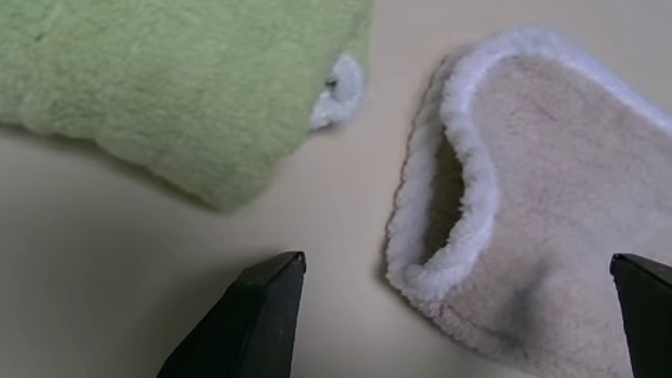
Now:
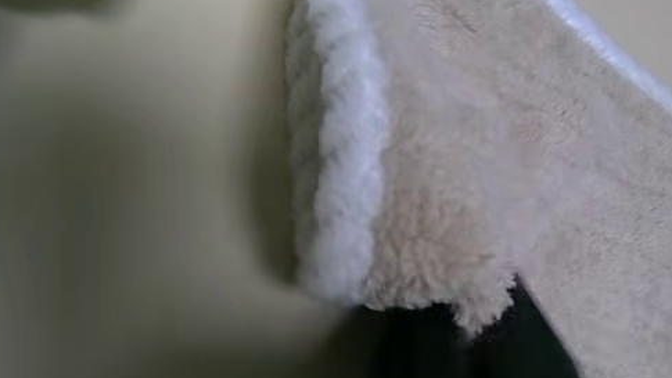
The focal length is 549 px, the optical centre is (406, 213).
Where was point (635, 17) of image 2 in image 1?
out of view
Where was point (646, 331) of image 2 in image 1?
out of view
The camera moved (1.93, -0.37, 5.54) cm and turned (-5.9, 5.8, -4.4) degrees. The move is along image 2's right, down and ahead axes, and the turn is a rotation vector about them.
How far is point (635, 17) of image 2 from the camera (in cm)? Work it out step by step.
Match in image 1: out of view, so can't triangulate
Depth ≈ 20.9 cm
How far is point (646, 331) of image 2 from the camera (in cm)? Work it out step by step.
Match in image 1: out of view, so can't triangulate
Depth ≈ 14.5 cm
